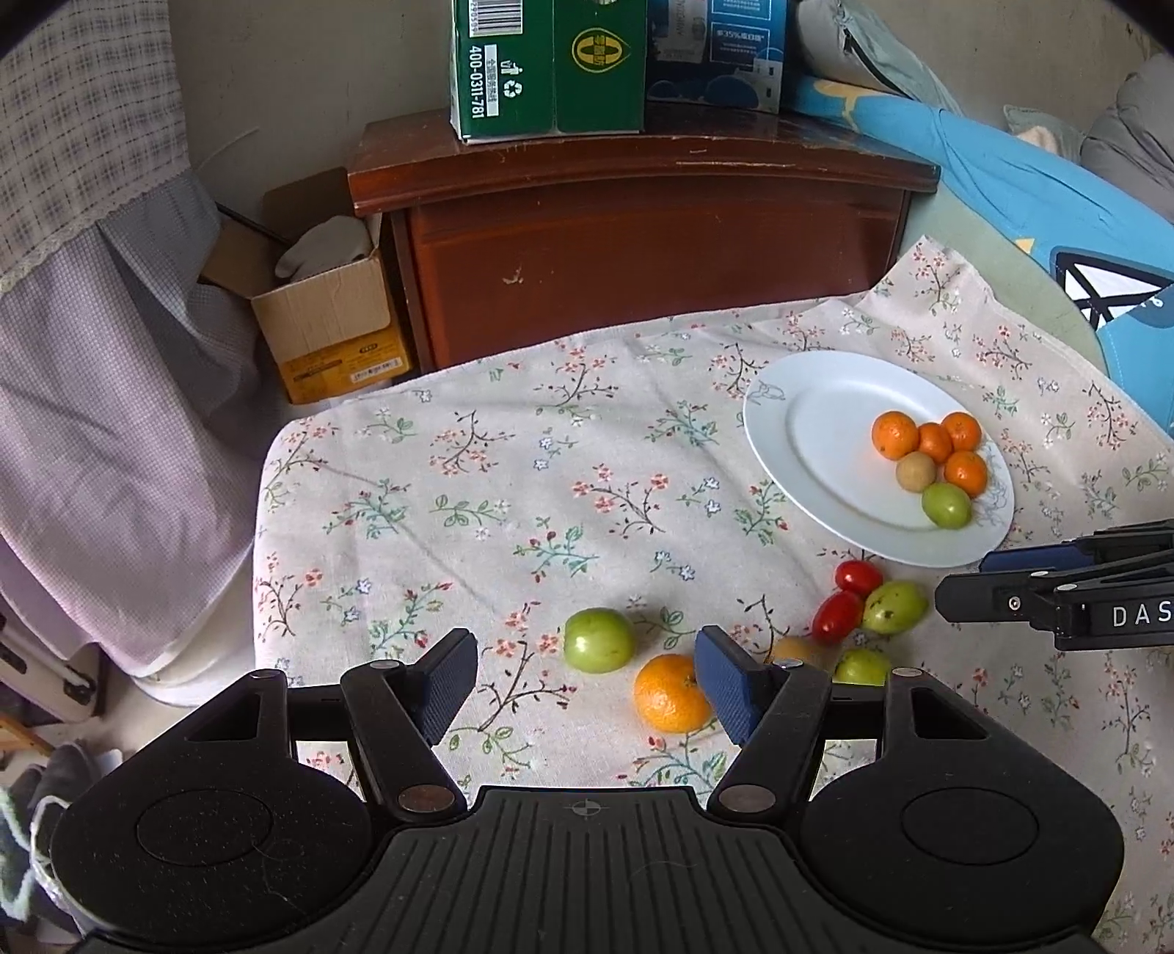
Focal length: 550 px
Operator: To get to the white plate at <813, 405>, which way along the depth axis does the cardboard box at <536, 67> move, closer to the camera or farther from it?
Robot: farther
Operator: would the green fruit at <596, 637> travel farther from the camera or closer to it on its way to the white plate at <813, 405>?
Robot: farther
Operator: For the white plate at <813, 405> to end up at the cardboard box at <536, 67>, does it shift right or left?
Robot: left
Operator: From the camera's view, to reach the floral cloth at <503, 494>, which way must the white plate at <813, 405> travel horizontally?
Robot: left
Operator: In the picture, would the green fruit at <596, 637> be moved right or left to get to the white plate at <813, 405>?
Robot: right
Operator: Tell me whether the cardboard box at <536, 67> needs to go down or up in the image to reach the white plate at <813, 405>.
Robot: down
Operator: To get the cardboard box at <536, 67> to the floral cloth at <503, 494>, which way does it have to go in the frame: down or up?
Robot: down
